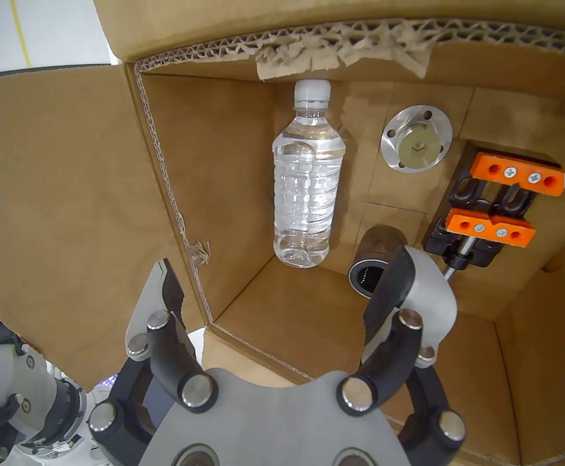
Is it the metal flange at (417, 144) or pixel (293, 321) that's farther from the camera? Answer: pixel (293, 321)
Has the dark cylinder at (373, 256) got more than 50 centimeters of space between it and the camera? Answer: no
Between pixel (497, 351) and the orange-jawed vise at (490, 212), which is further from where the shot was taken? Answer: pixel (497, 351)
